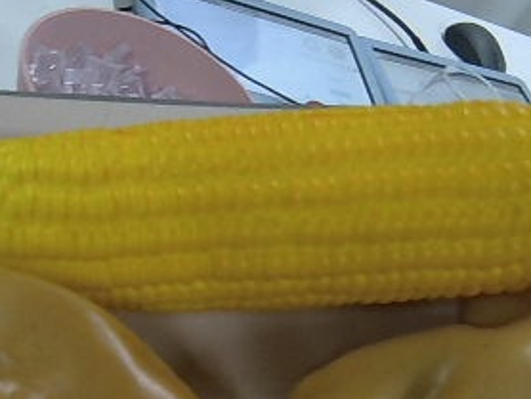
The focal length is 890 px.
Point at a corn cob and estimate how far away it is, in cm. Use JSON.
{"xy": [308, 209], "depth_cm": 19.6}
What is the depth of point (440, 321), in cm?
23.2
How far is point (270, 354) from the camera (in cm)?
22.9
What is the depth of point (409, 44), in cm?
120.3
